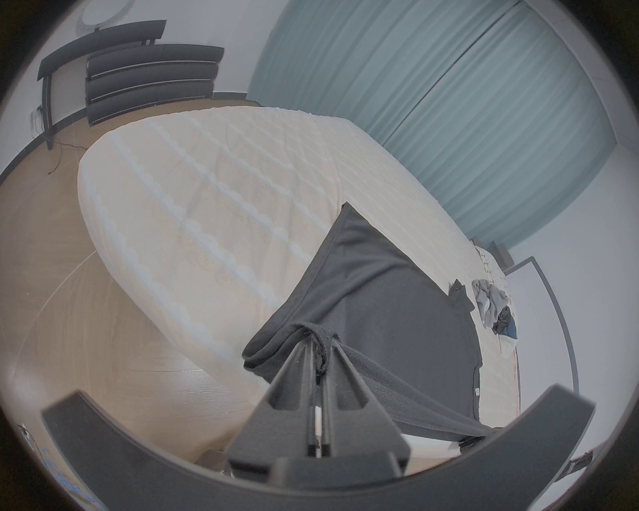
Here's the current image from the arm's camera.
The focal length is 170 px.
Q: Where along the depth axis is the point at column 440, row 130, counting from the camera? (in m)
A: 1.03 m
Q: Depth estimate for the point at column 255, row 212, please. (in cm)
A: 23 cm
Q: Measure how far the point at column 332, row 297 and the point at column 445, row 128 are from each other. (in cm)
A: 170 cm
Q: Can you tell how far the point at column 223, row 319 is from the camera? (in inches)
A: 6 in
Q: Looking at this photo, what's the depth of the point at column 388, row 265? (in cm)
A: 31 cm
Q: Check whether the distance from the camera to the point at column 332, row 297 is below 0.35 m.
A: yep
